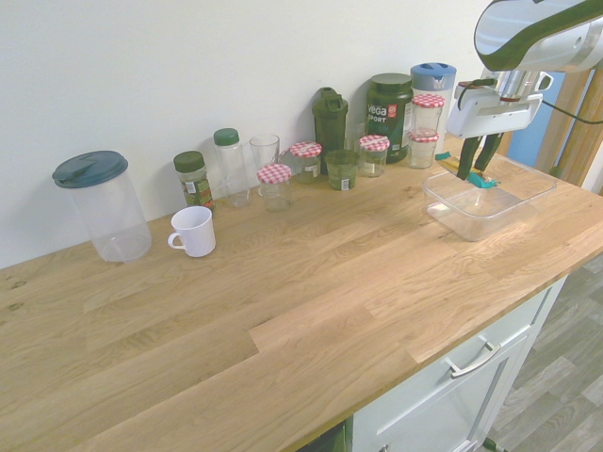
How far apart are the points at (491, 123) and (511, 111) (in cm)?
4.6
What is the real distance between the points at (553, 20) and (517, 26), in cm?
4.5
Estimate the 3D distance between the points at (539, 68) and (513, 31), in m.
0.086
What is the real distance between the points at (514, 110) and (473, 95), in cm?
11.9
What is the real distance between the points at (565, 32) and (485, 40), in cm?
9.1
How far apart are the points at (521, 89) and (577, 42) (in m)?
0.127
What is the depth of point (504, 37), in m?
0.468
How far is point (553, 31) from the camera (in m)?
0.425
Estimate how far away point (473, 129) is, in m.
0.636
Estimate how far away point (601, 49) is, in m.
0.484
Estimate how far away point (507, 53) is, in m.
0.475
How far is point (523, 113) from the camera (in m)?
0.676
